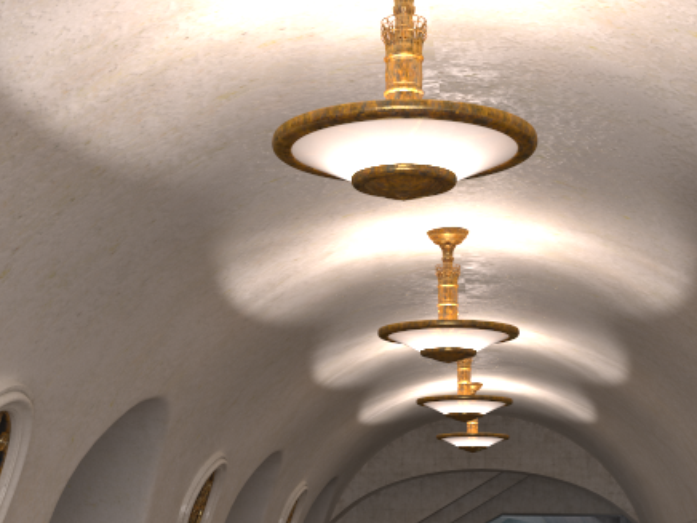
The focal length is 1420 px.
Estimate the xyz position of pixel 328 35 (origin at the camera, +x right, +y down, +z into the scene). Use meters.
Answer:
(-0.09, -0.99, 6.30)

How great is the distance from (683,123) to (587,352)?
797 cm

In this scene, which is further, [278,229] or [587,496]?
[587,496]

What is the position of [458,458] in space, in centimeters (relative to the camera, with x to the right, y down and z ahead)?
(187, 337, 2420)

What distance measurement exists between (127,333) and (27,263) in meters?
2.07

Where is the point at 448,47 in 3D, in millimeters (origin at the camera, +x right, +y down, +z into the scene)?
(455, -978, 6549)

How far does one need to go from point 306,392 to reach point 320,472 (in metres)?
5.55

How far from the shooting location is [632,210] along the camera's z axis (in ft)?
28.5

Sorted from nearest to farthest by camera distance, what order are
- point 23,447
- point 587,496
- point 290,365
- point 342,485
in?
1. point 23,447
2. point 290,365
3. point 342,485
4. point 587,496

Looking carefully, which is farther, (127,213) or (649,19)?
(127,213)

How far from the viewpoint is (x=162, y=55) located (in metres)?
5.98

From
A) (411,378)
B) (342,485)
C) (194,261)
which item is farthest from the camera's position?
(342,485)

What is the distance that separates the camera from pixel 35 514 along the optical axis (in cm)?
903

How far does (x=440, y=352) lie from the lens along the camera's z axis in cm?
996

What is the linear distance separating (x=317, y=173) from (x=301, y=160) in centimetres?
20

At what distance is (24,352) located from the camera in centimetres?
774

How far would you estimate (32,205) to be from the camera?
6556 mm

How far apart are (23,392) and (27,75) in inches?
111

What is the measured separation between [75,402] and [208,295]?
1258 mm

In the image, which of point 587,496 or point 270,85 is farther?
point 587,496

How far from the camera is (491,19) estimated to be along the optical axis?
243 inches

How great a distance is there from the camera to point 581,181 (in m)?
8.47

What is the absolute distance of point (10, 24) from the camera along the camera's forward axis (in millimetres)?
5132
